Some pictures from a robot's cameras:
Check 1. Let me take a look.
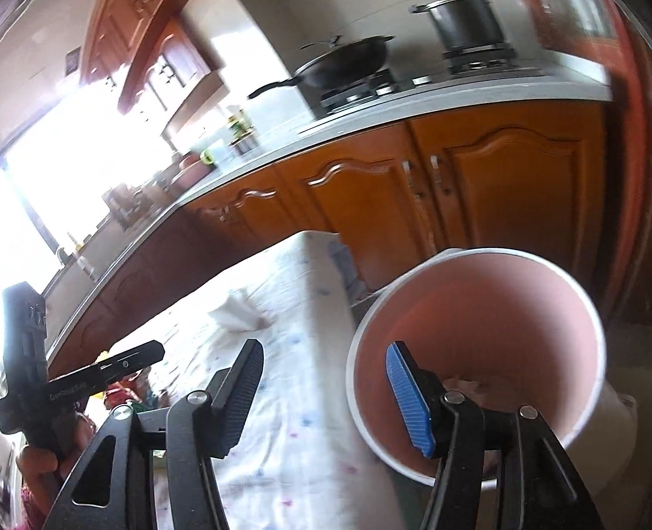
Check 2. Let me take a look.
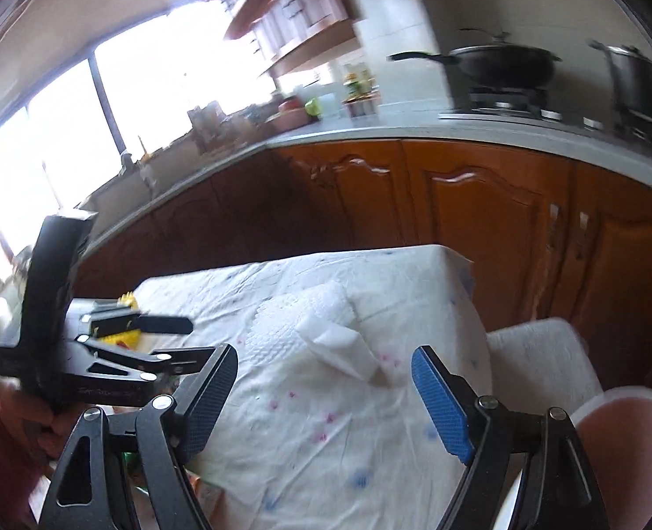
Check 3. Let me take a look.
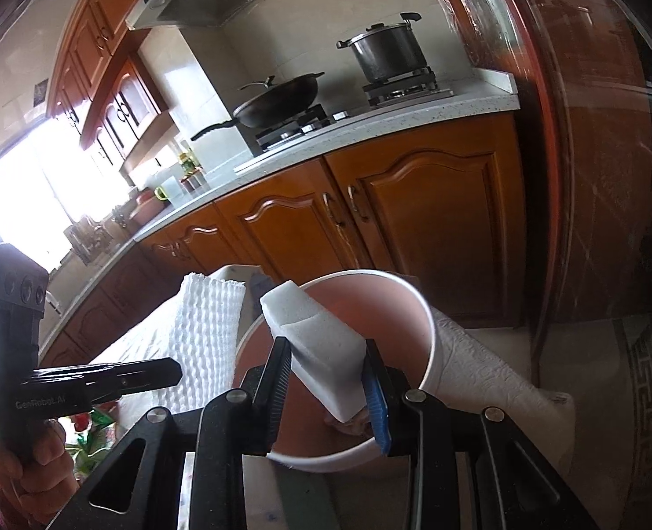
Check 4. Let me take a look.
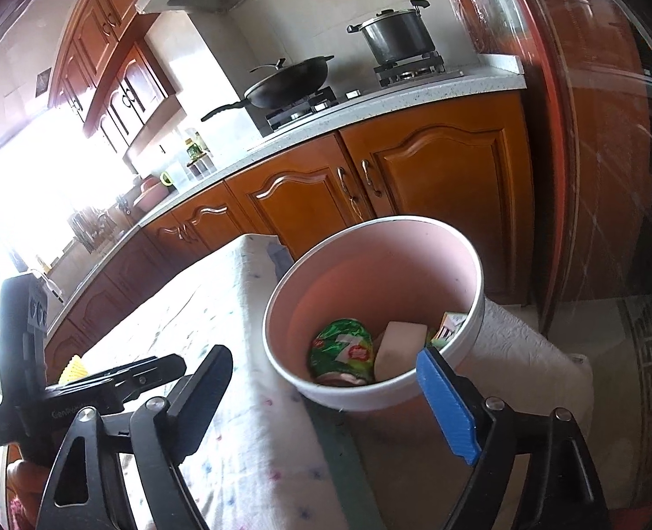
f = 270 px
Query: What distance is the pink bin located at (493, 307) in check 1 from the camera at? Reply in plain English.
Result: About 239mm from the camera.
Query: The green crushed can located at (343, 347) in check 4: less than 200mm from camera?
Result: No.
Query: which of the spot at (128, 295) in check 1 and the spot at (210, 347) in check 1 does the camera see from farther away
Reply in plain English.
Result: That's the spot at (128, 295) in check 1.
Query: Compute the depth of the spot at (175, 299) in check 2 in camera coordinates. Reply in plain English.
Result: About 435mm.
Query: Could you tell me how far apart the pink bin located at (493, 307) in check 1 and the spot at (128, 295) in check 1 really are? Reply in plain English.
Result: Around 1547mm.
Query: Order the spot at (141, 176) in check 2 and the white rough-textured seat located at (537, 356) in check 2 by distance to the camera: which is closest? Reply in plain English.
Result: Looks like the white rough-textured seat located at (537, 356) in check 2.
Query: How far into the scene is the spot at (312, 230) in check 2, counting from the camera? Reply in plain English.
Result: The depth is 1410mm.
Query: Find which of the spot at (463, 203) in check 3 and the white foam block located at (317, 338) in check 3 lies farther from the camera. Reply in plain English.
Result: My answer is the spot at (463, 203) in check 3.
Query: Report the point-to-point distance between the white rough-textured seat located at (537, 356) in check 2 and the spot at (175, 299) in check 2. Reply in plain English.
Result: approx 659mm
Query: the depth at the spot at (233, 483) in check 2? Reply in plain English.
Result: About 158mm.
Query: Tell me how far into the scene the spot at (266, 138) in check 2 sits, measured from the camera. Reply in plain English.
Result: 1626mm from the camera.
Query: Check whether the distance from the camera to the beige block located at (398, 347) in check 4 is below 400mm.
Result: Yes.
